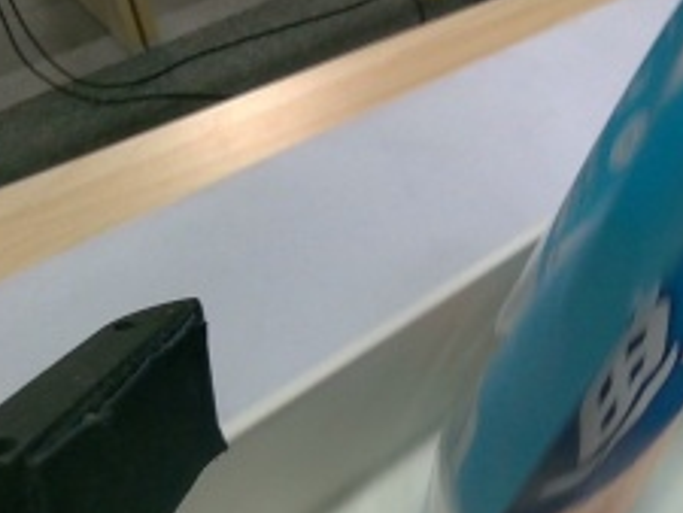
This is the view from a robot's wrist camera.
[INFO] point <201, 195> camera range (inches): 13.6
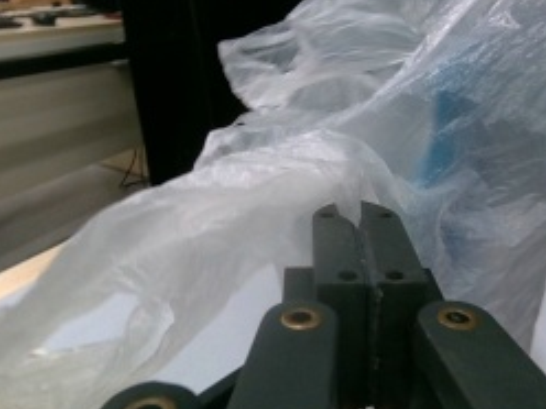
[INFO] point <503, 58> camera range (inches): 5.7
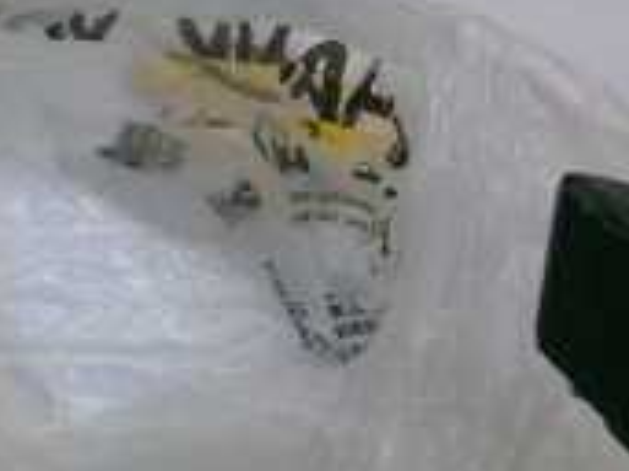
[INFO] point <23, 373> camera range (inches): 8.6
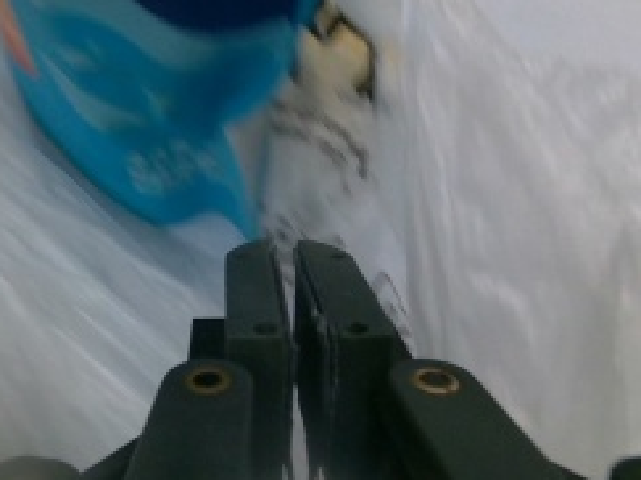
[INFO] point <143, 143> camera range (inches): 5.2
